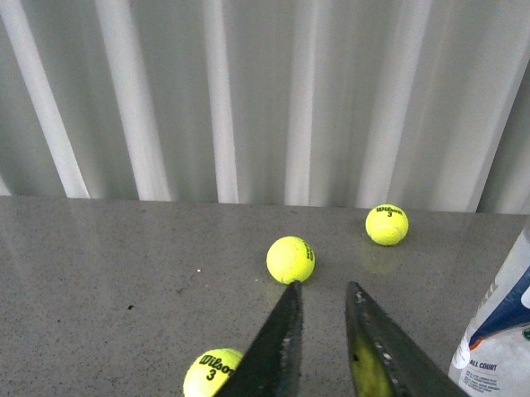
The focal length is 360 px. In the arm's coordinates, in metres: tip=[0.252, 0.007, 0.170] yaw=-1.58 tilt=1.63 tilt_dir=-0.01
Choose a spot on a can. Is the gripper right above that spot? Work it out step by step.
Can: at (515, 345)
Going straight down, the gripper lands: below the image
Gap right in the image ≈ 0.190 m
Gap up in the image ≈ 0.141 m
Image right, in the arm's axes = (cos(yaw), sin(yaw)) = (cos(-1.58), sin(-1.58)) = (-0.009, -1.000)
Image up, in the arm's axes = (-sin(yaw), cos(yaw)) = (1.000, -0.009)
Move = gap right × image right + gap up × image up = 0.190 × (-0.009, -1.000) + 0.141 × (1.000, -0.009) = (0.139, -0.191) m
Goal = tip + move = (0.252, 0.007) + (0.139, -0.191) = (0.391, -0.184) m
Distance to move = √(0.139² + (-0.191)²) = 0.236 m
Lined up (within 0.02 m)? 0.236 ≥ 0.02, so no
